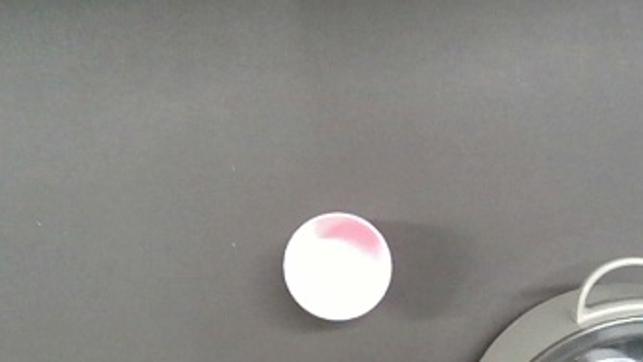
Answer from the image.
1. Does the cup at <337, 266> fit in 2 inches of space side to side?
No.
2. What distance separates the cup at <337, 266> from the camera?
That's 585 millimeters.
